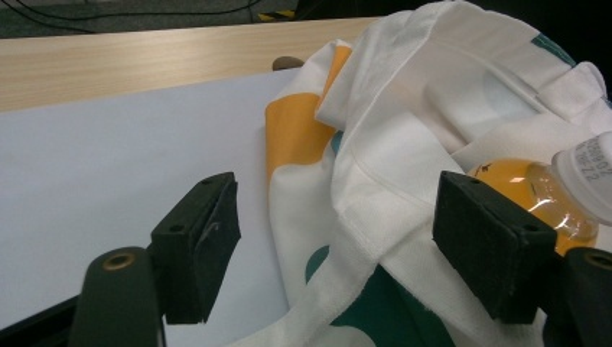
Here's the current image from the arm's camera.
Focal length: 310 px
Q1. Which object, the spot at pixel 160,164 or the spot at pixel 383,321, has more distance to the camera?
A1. The spot at pixel 160,164.

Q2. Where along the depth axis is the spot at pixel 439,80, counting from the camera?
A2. 20.2 cm.

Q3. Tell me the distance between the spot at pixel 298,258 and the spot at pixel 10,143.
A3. 20.7 cm.

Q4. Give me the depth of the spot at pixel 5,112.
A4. 21.9 cm.

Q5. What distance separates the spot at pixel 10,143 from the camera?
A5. 20.9 cm.

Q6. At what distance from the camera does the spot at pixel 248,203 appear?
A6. 23.9 cm.

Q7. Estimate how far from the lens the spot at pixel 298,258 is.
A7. 20.2 cm.

